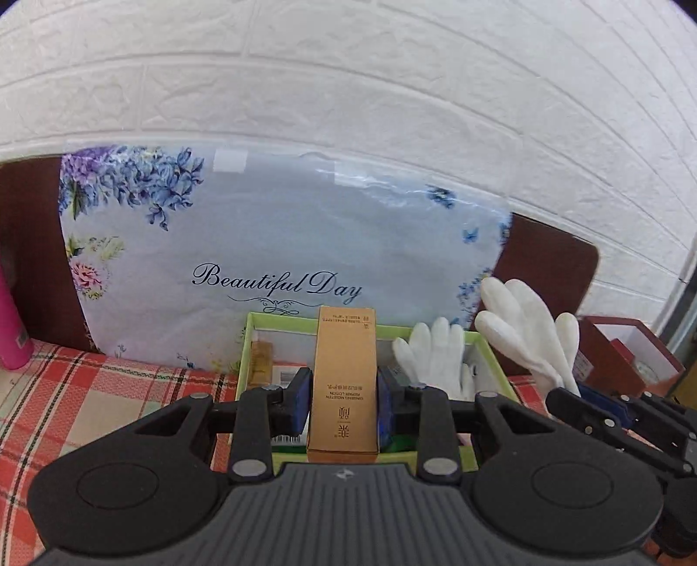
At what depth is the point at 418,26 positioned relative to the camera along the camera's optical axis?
218 mm

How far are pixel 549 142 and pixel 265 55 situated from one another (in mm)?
320

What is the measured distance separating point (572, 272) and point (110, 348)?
2.090ft

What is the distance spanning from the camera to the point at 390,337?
0.361 m

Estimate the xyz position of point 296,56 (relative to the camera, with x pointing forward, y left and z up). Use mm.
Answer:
(226, 41, 209)

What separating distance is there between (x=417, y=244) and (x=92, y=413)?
40.2 centimetres

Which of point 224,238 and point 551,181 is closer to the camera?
point 224,238

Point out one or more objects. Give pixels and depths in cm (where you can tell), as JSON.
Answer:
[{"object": "red box", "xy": [623, 362]}, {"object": "held gloves", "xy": [523, 331], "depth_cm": 21.4}, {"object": "tall tan carton", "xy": [344, 370], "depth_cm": 13.6}, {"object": "pink bottle", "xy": [11, 331]}, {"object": "plaid cloth", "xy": [87, 401], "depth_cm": 27.0}, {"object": "green-rimmed box", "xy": [262, 320], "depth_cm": 33.6}]

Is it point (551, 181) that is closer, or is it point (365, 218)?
point (365, 218)

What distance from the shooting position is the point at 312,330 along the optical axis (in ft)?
1.142

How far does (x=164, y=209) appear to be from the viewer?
258mm

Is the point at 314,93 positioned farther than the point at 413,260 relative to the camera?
No

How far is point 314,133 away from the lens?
0.882 feet

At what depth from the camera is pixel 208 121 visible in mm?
245

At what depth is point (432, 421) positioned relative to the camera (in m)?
0.080

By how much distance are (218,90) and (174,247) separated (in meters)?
0.154

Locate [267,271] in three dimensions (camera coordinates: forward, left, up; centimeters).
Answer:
(31.1, 7.5, 2.2)

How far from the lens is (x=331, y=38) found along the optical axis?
22.0 cm
